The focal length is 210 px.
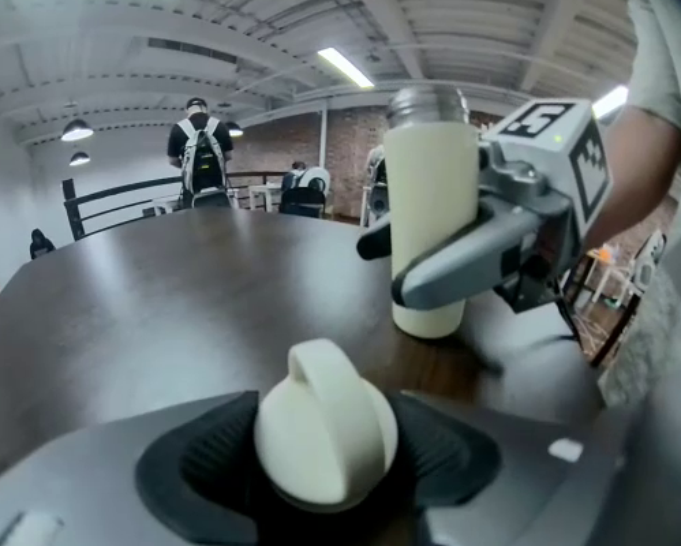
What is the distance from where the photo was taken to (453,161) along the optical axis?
0.357 ft

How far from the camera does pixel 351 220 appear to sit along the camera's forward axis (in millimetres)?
4129

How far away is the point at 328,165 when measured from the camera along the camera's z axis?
403.0cm

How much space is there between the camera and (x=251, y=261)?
27.9 centimetres

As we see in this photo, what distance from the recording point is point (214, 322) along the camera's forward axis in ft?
0.51

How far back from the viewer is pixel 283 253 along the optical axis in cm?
31.6

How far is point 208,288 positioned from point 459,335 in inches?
10.40

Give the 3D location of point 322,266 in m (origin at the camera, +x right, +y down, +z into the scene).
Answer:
(-0.024, -0.009, 0.277)

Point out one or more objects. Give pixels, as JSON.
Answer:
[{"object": "white lid", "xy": [326, 430]}]

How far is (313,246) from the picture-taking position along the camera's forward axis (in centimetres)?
35.6

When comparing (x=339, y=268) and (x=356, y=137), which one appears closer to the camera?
(x=339, y=268)

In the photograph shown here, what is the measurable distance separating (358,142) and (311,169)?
2425 mm

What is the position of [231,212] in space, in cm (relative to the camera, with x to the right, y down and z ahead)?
(-37.0, -21.7, 64.3)

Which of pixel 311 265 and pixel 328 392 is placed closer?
pixel 328 392

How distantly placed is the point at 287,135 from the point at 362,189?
2143 mm

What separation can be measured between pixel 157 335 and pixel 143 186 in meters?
2.77

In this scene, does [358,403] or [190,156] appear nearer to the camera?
[358,403]

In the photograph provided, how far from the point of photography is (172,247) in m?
0.32
